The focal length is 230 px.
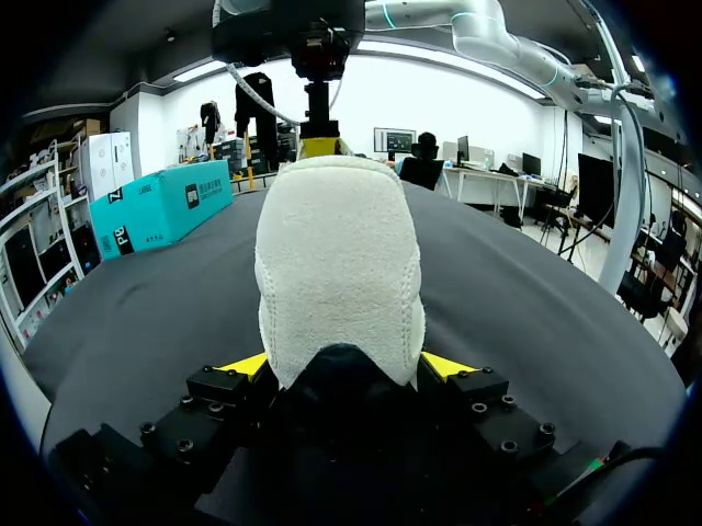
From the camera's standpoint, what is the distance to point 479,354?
0.442ft

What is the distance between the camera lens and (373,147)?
2879mm

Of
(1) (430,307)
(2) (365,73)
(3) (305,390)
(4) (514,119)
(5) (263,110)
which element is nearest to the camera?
(3) (305,390)

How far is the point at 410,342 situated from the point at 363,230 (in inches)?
1.67

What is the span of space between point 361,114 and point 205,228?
3045mm

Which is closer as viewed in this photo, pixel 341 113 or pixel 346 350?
pixel 346 350

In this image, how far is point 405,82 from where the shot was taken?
2479 millimetres

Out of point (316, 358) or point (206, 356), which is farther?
point (206, 356)

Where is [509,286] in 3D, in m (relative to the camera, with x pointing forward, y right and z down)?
(0.204, 0.171, 0.019)

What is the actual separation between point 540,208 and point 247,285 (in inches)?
189.03

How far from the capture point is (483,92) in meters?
2.535

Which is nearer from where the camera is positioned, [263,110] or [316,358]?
[316,358]

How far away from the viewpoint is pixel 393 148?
286.0cm

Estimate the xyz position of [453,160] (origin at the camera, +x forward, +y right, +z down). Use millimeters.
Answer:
(2917, 1545, -1604)

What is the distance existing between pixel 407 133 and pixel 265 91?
1.988 meters

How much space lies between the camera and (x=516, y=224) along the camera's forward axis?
2838 mm

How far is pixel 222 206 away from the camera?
61.8cm

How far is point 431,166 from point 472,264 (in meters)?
2.162

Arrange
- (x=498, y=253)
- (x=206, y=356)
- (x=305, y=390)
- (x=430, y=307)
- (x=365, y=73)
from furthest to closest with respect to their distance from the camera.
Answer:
1. (x=365, y=73)
2. (x=498, y=253)
3. (x=430, y=307)
4. (x=206, y=356)
5. (x=305, y=390)

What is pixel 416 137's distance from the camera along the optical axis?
2.808 m

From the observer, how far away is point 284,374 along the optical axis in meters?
0.073

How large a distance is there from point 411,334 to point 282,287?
4.8cm

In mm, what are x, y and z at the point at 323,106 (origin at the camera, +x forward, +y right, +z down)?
(136, -19, -116)
